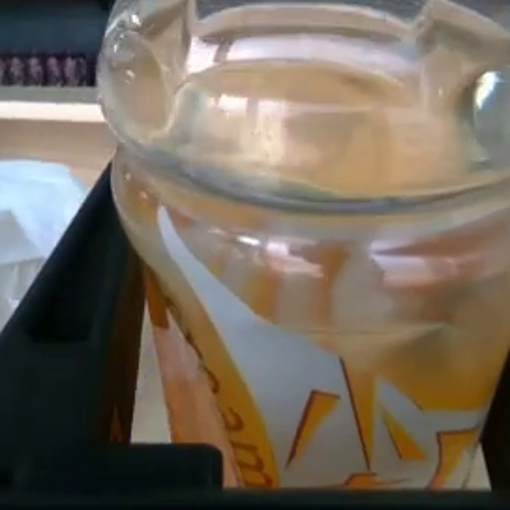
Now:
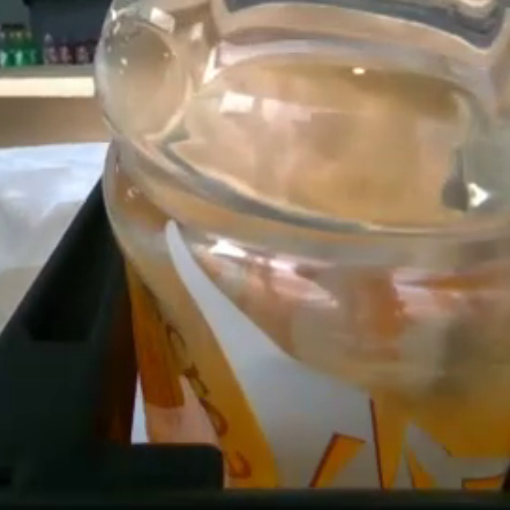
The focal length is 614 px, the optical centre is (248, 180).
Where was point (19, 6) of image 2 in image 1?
out of view
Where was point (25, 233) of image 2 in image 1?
out of view
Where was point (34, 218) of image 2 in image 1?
out of view
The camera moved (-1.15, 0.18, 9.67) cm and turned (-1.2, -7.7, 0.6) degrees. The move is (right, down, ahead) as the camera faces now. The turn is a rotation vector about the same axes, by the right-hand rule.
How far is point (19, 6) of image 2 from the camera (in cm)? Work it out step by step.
Match in image 1: out of view, so can't triangulate
Estimated depth ≈ 249.9 cm
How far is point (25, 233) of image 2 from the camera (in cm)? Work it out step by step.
Match in image 1: out of view, so can't triangulate
Estimated depth ≈ 50.8 cm
